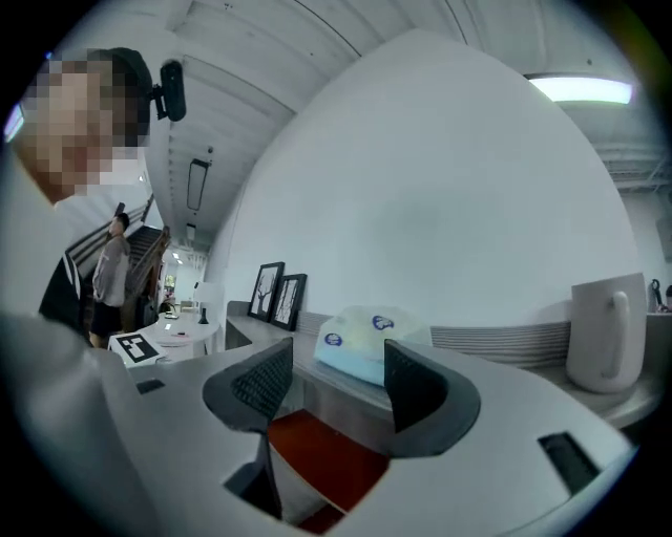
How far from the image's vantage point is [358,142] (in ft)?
1.313

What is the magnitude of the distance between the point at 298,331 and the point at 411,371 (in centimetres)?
34.4

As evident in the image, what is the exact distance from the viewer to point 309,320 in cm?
36.4

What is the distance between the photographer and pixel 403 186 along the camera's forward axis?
10.95 inches

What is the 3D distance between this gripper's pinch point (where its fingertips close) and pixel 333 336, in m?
0.098

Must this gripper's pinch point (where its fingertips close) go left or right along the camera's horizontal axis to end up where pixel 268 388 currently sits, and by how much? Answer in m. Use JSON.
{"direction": "left", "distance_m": 0.025}

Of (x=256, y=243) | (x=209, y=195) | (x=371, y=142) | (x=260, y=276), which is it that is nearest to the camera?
(x=371, y=142)

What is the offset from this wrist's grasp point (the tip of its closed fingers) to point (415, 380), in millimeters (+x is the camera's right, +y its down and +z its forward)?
(45, 2, -45)

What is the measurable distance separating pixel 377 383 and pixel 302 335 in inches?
9.22

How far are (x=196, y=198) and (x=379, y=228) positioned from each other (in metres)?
2.579

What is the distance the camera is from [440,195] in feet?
0.742

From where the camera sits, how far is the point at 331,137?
51.9 cm

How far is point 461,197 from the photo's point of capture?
0.201 m

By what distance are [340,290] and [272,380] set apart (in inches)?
10.76

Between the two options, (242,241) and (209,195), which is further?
(209,195)

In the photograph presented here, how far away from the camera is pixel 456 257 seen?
19.6 centimetres

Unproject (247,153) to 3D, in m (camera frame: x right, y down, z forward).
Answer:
(-1.017, -1.278, 1.456)

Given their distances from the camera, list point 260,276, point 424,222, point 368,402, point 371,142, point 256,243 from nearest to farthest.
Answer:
point 368,402 < point 424,222 < point 371,142 < point 260,276 < point 256,243

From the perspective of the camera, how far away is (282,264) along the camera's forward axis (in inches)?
20.47

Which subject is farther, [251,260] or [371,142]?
[251,260]

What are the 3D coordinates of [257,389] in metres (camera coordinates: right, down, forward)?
(-0.034, 0.054, 0.054)

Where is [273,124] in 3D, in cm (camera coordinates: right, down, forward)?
(-59.8, -134.7, 116.0)

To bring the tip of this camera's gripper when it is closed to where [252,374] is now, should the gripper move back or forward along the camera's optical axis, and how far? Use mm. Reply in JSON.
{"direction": "back", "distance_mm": 55}

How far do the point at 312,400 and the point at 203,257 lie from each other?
5.234 meters

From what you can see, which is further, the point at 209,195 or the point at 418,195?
the point at 209,195

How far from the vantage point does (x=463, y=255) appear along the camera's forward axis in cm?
19.0

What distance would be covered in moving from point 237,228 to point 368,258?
138.7 cm
